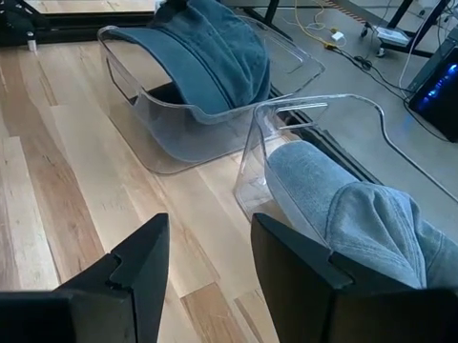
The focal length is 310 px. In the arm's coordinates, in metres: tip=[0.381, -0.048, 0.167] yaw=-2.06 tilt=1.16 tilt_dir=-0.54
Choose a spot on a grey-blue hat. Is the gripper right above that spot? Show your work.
Grey-blue hat: at (206, 48)
Where the gripper would land: below the picture
Error right in the picture ≈ 0.018 m
Error up in the picture ≈ 0.287 m
Picture right, in the arm's axes = (cos(yaw), sin(yaw)) = (cos(-2.06), sin(-2.06)) = (-0.470, -0.883)
Picture up, in the arm's axes = (-sin(yaw), cos(yaw)) = (0.883, -0.470)
Move = error right · picture right + error up · picture up = 0.018 · (-0.470, -0.883) + 0.287 · (0.883, -0.470) = (0.245, -0.151) m
New position = tip + move = (0.381, -0.048) + (0.245, -0.151) = (0.626, -0.199) m
Length of the move = √(0.245² + (-0.151)²) = 0.288 m
Lined up (within 0.02 m)? 0.288 ≥ 0.02, so no
